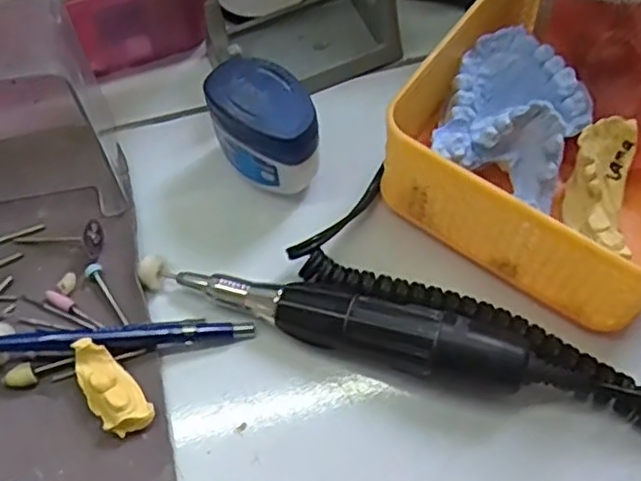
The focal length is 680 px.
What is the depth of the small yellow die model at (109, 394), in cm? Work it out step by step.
Opposite edges: (75, 342), (139, 432)
Real size: about 4.8 cm
Size in pixels = sqrt((139 - 75)^2 + (432 - 342)^2) = 110 px
Depth = focal length * real size / size in pixels = 680 * 4.8 / 110 = 29.7 cm
